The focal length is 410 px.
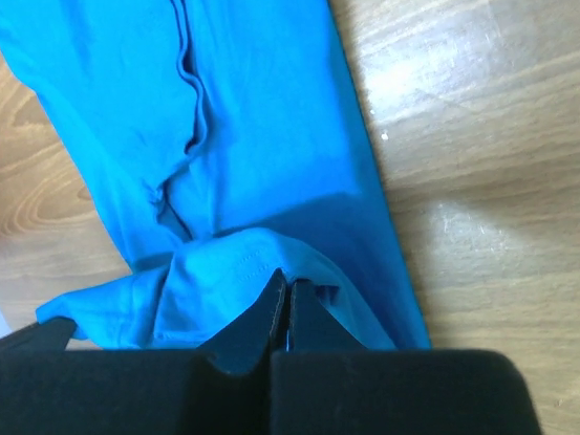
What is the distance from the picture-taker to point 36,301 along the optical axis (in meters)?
0.508

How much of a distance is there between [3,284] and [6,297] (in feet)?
0.089

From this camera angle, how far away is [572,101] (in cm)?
12.3

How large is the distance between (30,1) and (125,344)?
215 millimetres

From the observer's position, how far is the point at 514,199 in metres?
0.145

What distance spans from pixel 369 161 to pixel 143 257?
0.622ft

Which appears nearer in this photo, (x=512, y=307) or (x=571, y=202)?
(x=571, y=202)

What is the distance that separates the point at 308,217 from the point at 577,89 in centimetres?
11.6

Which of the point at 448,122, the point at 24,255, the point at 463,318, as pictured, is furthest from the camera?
the point at 24,255

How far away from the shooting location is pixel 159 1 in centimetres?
20.1

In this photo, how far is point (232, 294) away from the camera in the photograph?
0.203 meters

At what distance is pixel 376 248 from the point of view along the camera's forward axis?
0.181 m

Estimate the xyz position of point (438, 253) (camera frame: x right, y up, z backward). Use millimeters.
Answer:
(63, -15, -170)

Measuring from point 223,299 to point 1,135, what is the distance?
0.301 metres

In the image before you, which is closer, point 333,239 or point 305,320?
point 305,320

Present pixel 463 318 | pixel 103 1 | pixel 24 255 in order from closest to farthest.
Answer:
pixel 463 318 → pixel 103 1 → pixel 24 255

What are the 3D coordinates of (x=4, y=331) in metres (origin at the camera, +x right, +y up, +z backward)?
(-0.456, -0.183, -0.668)

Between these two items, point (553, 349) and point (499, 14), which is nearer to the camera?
point (499, 14)

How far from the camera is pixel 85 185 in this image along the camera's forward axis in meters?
0.322

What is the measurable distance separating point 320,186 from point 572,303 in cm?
10.9

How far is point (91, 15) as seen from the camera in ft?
0.762

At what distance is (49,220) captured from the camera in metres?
0.388

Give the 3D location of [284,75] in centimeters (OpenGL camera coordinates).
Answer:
(-0.2, 6.0, -17.7)
